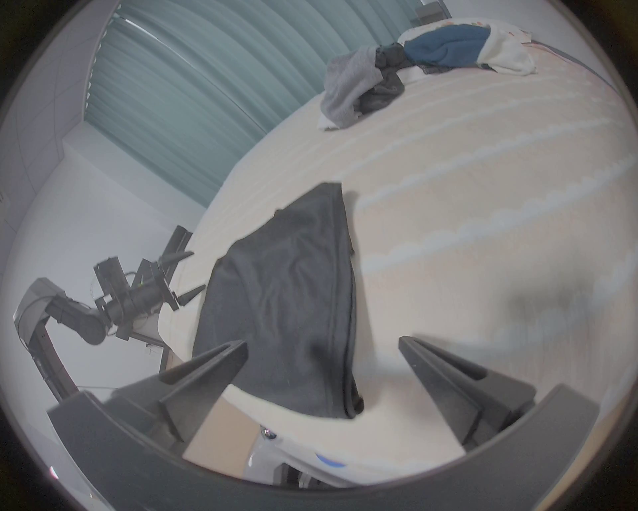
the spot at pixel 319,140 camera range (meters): 0.350
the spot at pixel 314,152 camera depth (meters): 0.331
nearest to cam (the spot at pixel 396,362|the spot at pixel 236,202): spot at pixel 396,362
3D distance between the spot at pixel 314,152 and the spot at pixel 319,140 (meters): 0.051
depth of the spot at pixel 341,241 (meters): 0.158
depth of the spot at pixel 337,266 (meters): 0.149
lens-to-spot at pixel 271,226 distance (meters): 0.246
